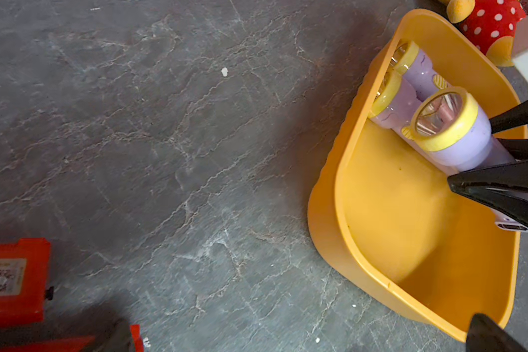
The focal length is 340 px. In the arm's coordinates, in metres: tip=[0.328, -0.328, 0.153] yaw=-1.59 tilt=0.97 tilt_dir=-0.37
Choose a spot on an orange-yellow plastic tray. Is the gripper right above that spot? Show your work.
Orange-yellow plastic tray: pixel (415, 242)
Going straight down, the gripper lands at: (200, 316)
Offset right in the image ≈ 0.182 m
Offset up in the image ≈ 0.054 m
Image right, in the arm's axes = (cos(yaw), sin(yaw)) = (cos(-1.59), sin(-1.59)) = (-0.019, -1.000)
Image up, in the arm's axes = (-sin(yaw), cos(yaw)) = (1.000, -0.019)
Move = offset right · image right + offset up · image up = 0.182 · (-0.019, -1.000) + 0.054 · (1.000, -0.019) = (0.051, -0.183) m
Goal = tip + move = (0.328, -0.328) + (0.051, -0.183) = (0.379, -0.511) m
Length of the move = √(0.051² + (-0.183)²) = 0.190 m
Lined up (within 0.02 m)? 0.190 ≥ 0.02, so no
